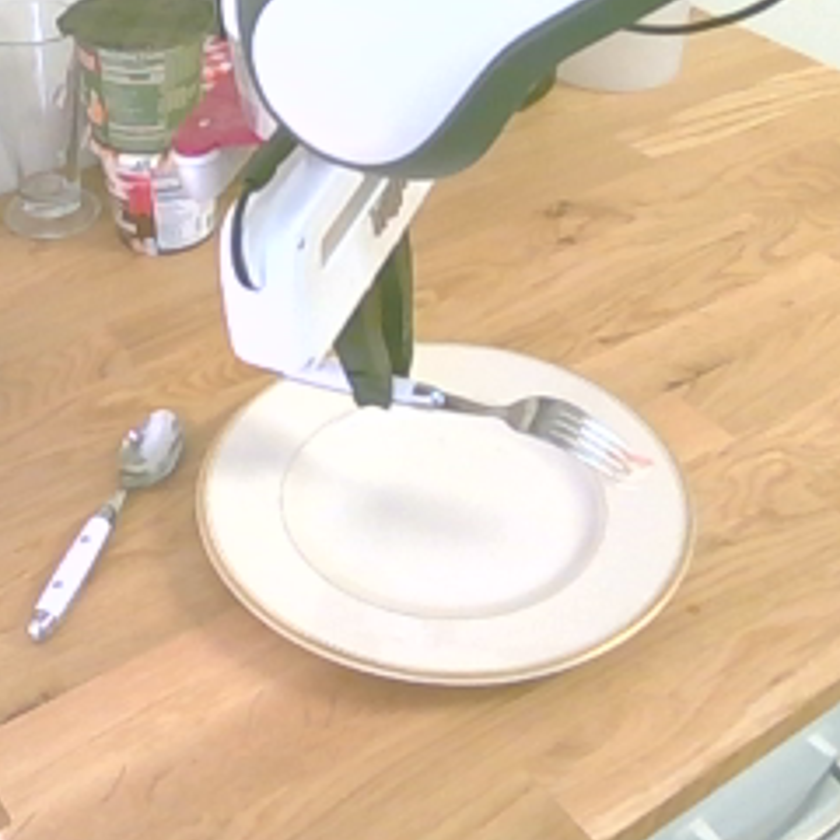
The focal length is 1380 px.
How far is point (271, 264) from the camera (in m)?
0.55
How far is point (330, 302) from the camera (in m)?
0.59
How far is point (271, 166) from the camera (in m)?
0.55
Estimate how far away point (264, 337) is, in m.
0.57
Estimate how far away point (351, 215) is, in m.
0.60
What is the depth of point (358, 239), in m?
0.60
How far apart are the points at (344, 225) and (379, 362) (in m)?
0.10
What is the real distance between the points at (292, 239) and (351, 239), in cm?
5.7
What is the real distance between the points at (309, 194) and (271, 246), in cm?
2.8
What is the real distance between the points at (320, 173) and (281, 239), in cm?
3.9
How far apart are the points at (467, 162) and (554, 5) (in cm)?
6.7
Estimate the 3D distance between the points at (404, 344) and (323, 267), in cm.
13.5
